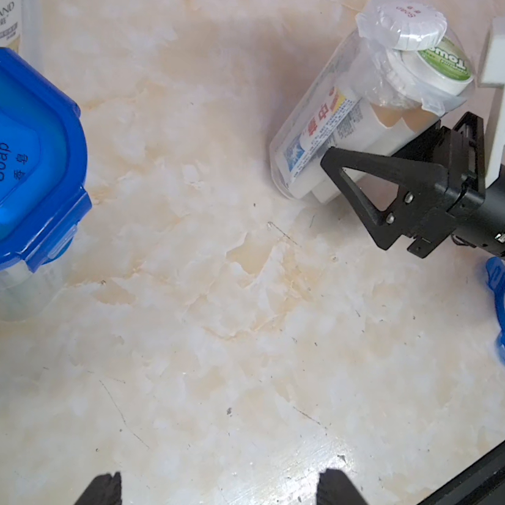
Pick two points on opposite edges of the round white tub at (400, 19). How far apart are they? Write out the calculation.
Real size ≈ 4.8 cm
Edges: (365, 7), (439, 42)
Apparent size = √((439 − 365)² + (42 − 7)²) = 82 px
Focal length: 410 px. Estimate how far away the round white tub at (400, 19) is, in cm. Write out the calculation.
Depth = focal length × real size ÷ apparent size = 410 × 4.8 ÷ 82 = 24.0 cm
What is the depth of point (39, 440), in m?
0.254
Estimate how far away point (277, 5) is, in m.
0.423
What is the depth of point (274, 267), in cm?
34.0
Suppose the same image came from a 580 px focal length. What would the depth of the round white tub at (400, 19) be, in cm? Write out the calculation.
Depth = focal length × real size ÷ apparent size = 580 × 4.8 ÷ 82 = 34.0 cm
